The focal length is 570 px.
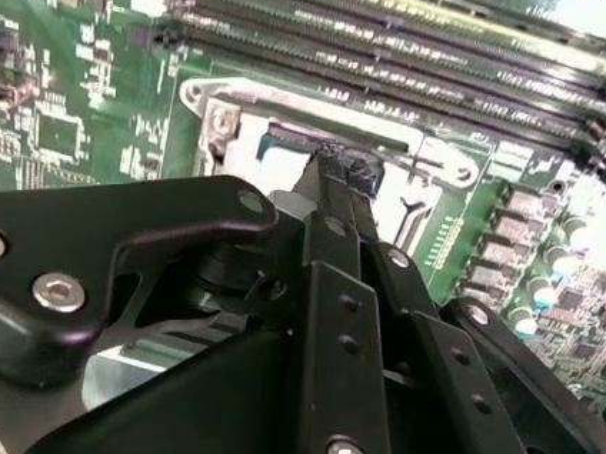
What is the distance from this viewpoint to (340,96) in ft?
0.596

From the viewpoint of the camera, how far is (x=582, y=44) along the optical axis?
16.8 cm

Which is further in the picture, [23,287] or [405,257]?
[405,257]

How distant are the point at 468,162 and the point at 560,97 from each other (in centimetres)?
3.4

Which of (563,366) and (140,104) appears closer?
(140,104)

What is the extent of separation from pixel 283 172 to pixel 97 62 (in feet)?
0.234

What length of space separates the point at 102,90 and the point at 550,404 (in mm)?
163

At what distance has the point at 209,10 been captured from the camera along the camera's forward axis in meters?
0.170

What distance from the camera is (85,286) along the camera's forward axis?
0.074 m

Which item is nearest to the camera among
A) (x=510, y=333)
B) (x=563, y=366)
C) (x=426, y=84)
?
(x=510, y=333)

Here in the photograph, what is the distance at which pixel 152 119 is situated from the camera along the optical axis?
193 mm

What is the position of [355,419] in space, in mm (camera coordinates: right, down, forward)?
(6, 23, 69)

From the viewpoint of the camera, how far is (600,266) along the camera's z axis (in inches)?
8.12

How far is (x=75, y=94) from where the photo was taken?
7.54 inches

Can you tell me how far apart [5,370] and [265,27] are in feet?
0.433

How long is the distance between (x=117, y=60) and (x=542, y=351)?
0.193m

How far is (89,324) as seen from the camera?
6.9 cm

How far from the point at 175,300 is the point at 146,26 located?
0.308 ft

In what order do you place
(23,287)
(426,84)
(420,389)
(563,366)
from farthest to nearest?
(563,366), (426,84), (420,389), (23,287)

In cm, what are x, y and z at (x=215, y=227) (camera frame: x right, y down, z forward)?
(-1.6, 0.0, 10.1)

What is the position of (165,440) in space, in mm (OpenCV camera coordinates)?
(-16, 24, 63)

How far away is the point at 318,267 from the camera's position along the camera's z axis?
9.8cm
